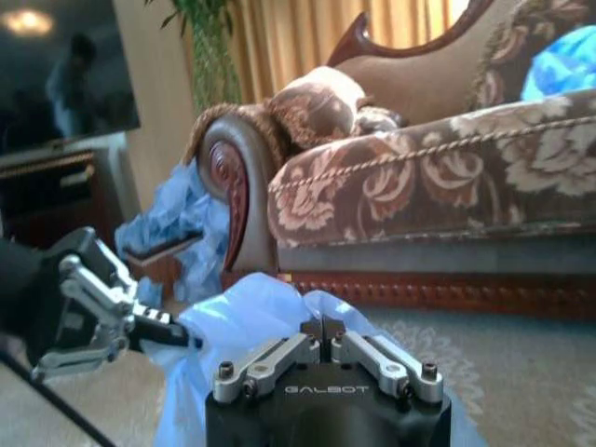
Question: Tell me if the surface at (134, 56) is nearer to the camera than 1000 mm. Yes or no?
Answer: No.

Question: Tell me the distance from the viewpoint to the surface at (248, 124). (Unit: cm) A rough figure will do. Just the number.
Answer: 103

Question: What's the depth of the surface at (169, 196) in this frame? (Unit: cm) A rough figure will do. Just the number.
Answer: 151

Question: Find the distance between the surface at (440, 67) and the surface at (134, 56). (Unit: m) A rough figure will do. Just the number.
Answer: 2.11

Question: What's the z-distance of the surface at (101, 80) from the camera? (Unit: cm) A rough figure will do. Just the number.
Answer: 200

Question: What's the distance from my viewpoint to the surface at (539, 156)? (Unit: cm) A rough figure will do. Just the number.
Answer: 65

